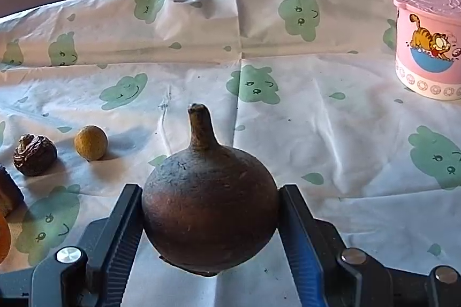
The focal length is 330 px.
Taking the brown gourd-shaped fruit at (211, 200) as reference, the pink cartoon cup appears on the right side in the photo.
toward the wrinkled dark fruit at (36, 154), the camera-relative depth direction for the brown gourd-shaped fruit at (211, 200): farther
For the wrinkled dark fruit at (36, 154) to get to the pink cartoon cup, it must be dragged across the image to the right.
